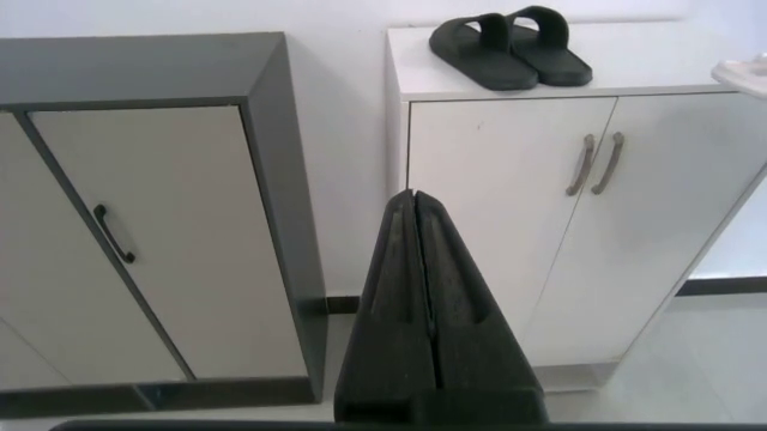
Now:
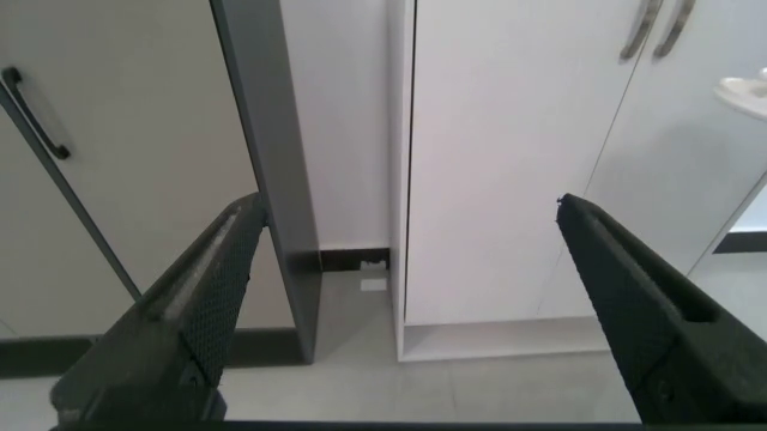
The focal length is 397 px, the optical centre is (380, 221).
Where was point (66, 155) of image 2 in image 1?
[132, 259]
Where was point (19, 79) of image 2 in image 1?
[105, 212]
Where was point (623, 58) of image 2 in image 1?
[568, 194]
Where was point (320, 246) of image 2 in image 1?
[326, 293]
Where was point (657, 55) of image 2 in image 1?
[594, 193]
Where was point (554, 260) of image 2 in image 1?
[524, 325]
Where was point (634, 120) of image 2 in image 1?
[581, 232]
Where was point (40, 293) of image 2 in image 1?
[96, 352]
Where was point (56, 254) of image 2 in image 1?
[115, 325]
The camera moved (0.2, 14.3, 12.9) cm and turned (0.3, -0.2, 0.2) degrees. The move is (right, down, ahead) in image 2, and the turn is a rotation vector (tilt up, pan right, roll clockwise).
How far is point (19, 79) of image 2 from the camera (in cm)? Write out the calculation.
Same point in image 1: (105, 212)
Lens distortion: small
Without the rotation = (105, 212) rotated by (-0.3, 0.2, -0.2) degrees = (107, 215)
Parallax in y = 215 - 79 = 136 px
Pixels from centre = 215 - 221 = -6 px
Depth = (focal length · move down - pixels from centre · move ahead) / parallax = (397 · 14.3 - (-6) · 12.9) / 136 = (5677.1 - (-77.4)) / 136 = 5754.5 / 136 = 42.3 cm
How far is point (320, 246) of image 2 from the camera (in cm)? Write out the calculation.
Same point in image 1: (326, 293)
Lens distortion: small
Without the rotation = (326, 293) rotated by (-0.3, 0.2, -0.2) degrees = (328, 295)
Parallax in y = 295 - 246 = 49 px
Pixels from centre = 295 - 221 = 74 px
Depth = (focal length · move down - pixels from centre · move ahead) / parallax = (397 · 14.3 - 74 · 12.9) / 49 = (5677.1 - 954.6) / 49 = 4722.5 / 49 = 96.4 cm
